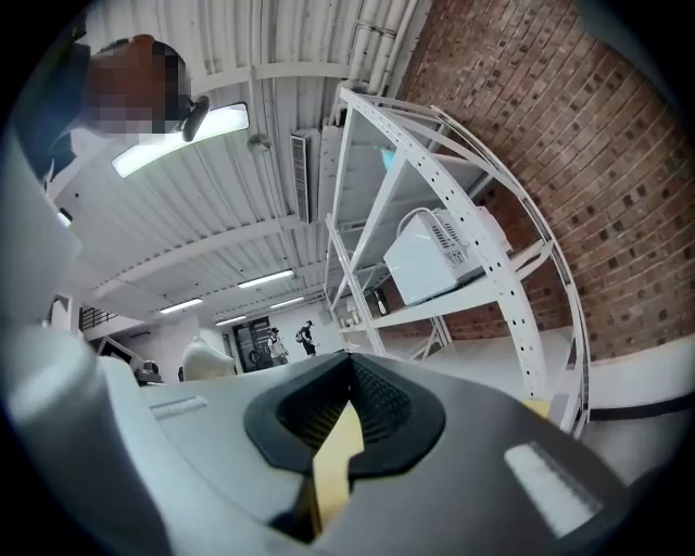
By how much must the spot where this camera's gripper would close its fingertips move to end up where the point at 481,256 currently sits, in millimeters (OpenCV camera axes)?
(269, -87, 175)

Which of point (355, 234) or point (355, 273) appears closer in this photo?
point (355, 273)

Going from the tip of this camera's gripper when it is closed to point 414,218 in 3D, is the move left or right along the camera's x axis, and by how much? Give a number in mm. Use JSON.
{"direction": "right", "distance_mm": 199}

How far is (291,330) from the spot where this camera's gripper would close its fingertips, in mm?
5779

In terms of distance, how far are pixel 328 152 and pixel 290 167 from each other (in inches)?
23.66

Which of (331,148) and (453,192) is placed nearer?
(453,192)

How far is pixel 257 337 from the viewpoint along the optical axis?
16.749 ft

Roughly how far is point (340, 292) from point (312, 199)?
48.30 inches

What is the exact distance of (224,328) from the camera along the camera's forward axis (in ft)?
16.522

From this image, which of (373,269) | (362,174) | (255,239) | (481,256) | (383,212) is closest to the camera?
(481,256)

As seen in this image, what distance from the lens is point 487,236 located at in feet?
0.848

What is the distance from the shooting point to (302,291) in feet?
17.821

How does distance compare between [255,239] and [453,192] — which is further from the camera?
[255,239]

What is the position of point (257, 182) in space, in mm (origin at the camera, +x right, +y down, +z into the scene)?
(-1121, -1074, 1642)

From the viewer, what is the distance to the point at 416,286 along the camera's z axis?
1.817 feet

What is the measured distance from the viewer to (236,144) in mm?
1131

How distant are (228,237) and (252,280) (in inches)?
47.68

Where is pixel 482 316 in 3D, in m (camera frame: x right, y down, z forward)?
(0.872, 0.290, 0.908)

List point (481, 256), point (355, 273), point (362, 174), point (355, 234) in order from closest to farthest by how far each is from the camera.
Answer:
point (481, 256)
point (362, 174)
point (355, 273)
point (355, 234)

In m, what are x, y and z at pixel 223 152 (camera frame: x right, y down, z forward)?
(-1.262, -1.181, 1.128)

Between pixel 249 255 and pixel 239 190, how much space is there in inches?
59.87

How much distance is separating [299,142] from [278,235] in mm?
1761

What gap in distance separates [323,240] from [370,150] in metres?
2.747

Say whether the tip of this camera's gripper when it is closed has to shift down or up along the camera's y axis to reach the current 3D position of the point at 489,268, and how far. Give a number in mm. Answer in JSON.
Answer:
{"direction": "up", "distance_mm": 62}

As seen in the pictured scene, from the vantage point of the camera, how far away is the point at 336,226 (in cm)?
128.9

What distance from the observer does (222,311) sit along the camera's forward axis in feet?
15.569

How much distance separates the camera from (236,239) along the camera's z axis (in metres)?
2.060
